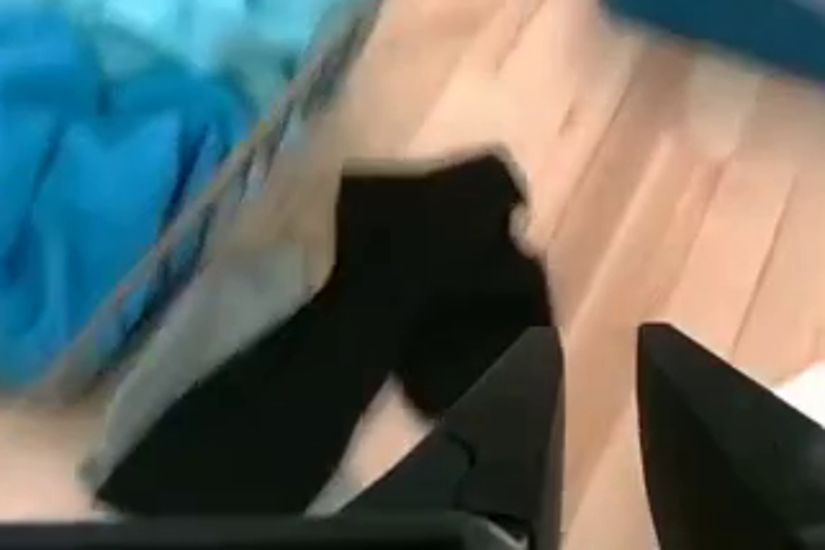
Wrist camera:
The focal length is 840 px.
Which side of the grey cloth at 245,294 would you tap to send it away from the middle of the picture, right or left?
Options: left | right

right

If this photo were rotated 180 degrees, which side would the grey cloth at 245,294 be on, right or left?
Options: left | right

right

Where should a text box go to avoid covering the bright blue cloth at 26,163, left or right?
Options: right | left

right

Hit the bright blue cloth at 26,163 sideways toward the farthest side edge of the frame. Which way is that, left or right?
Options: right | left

right

